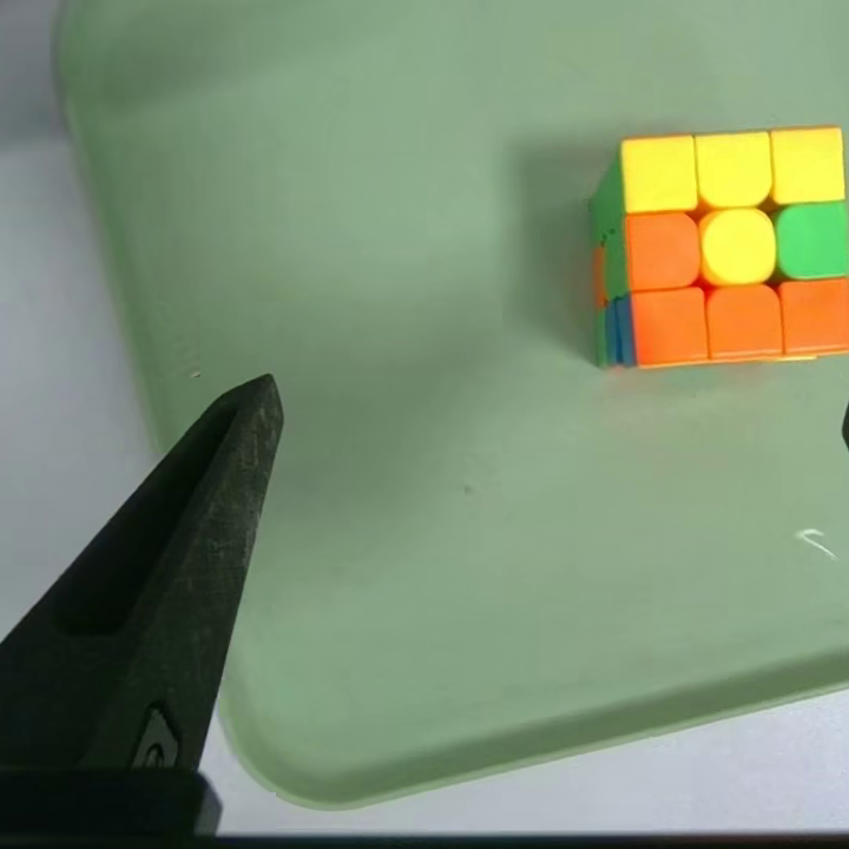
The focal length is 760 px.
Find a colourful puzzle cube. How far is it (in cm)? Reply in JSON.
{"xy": [719, 204], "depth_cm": 18.6}
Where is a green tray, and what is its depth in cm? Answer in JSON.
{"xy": [546, 587], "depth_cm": 24.5}
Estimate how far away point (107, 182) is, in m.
0.238
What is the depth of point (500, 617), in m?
0.245
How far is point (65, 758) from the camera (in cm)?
6.2
